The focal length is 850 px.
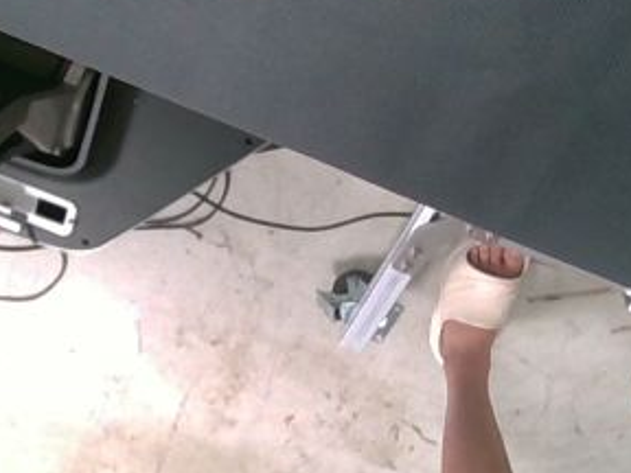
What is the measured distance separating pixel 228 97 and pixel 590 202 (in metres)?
0.108

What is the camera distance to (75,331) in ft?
4.446

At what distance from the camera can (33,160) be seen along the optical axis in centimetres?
90.2

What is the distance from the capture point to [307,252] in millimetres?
1192

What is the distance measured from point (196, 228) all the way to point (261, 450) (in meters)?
0.487

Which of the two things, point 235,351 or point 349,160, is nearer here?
point 349,160

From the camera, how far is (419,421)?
1.382 metres

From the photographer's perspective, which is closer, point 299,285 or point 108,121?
point 108,121

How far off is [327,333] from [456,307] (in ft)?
0.681

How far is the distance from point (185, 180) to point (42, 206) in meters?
0.176

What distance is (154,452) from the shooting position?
1526 millimetres

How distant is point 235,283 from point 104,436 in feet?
1.582

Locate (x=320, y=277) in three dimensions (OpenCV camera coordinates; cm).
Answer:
(0.5, 5.7, 121.5)

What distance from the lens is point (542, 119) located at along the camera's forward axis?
0.772ft

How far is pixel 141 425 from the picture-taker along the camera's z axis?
4.870 feet

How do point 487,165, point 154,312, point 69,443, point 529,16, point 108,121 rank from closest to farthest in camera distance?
point 529,16 → point 487,165 → point 108,121 → point 154,312 → point 69,443

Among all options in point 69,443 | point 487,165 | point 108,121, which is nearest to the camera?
point 487,165

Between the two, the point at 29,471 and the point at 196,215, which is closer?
the point at 196,215

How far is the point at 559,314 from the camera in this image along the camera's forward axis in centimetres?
120.8

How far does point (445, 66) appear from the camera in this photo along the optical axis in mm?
229

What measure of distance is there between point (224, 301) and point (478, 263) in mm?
375

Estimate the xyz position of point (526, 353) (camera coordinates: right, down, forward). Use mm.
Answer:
(305, 171, 1263)

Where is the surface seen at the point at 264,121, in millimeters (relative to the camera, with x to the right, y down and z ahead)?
(-15, -34, 247)
